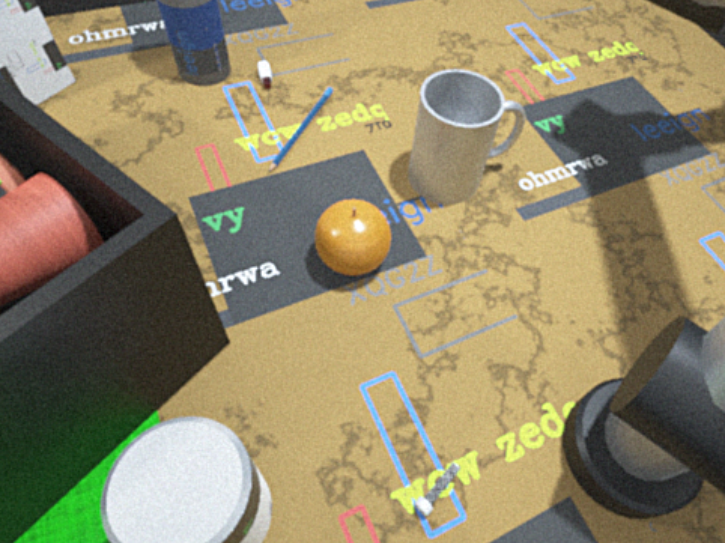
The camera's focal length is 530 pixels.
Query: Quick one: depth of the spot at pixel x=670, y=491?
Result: 14.1 inches
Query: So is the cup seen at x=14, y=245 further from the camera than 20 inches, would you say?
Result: no
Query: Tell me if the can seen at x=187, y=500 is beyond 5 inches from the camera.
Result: yes
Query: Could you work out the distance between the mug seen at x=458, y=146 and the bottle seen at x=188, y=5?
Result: 11.9 inches
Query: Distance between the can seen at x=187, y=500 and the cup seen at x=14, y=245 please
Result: 7.1 inches
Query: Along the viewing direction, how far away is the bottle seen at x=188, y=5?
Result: 20.9 inches
